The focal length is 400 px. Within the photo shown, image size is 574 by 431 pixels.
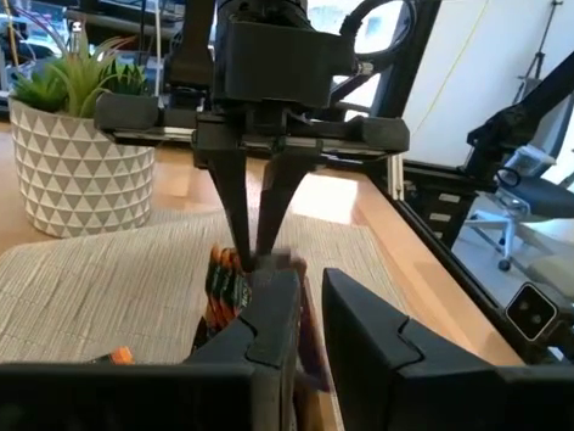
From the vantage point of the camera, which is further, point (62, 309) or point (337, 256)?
point (337, 256)

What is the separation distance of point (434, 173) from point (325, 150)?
615 mm

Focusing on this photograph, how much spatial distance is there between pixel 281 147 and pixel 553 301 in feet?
1.025

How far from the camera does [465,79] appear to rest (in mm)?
3031

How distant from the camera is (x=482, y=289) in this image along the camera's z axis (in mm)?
469

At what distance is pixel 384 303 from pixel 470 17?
3321mm

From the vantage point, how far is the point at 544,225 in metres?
2.847

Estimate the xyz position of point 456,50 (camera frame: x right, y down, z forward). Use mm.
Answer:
(1235, -1203, 2904)

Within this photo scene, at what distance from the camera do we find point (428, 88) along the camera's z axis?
9.797 feet

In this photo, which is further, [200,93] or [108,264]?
[200,93]

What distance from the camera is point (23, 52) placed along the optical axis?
75.84 inches

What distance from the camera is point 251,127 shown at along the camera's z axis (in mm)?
227

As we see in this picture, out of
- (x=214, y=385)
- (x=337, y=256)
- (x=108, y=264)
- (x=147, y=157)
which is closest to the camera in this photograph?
(x=214, y=385)

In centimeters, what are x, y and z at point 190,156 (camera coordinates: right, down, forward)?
(-16.4, -10.0, 66.3)

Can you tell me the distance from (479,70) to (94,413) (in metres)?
3.518

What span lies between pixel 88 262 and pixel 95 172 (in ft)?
0.272

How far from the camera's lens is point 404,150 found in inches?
9.77

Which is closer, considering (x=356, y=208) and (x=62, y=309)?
(x=62, y=309)

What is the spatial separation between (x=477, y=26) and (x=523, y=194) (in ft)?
4.343

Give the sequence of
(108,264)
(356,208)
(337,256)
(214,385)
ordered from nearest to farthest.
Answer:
(214,385)
(108,264)
(337,256)
(356,208)

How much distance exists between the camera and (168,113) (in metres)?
0.220

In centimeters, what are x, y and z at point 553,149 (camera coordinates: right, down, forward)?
(172.5, -42.9, 258.6)

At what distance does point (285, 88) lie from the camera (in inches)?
7.16
